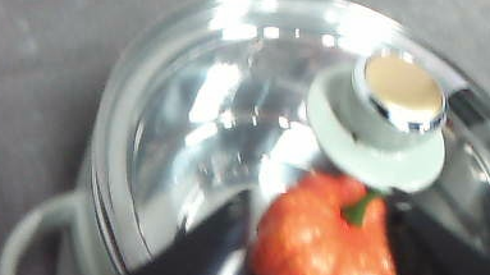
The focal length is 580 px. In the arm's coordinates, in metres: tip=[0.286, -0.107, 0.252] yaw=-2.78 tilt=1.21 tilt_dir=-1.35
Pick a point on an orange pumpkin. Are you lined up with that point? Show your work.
Orange pumpkin: pixel (325, 257)
Spot straight below the gripper: below the image
Offset right in the image ≈ 0.054 m
Offset up in the image ≈ 0.077 m
Image right, in the arm's axes = (cos(yaw), sin(yaw)) = (cos(-2.78), sin(-2.78)) = (-0.935, -0.354)
Image up, in the arm's axes = (-sin(yaw), cos(yaw)) = (0.354, -0.935)
Move = offset right × image right + offset up × image up = 0.054 × (-0.935, -0.354) + 0.077 × (0.354, -0.935) = (-0.023, -0.091) m
New position = tip + move = (0.286, -0.107) + (-0.023, -0.091) = (0.263, -0.198) m
Distance to move = √((-0.023)² + (-0.091)²) = 0.094 m
Lined up (within 0.02 m)? 0.094 ≥ 0.02, so no
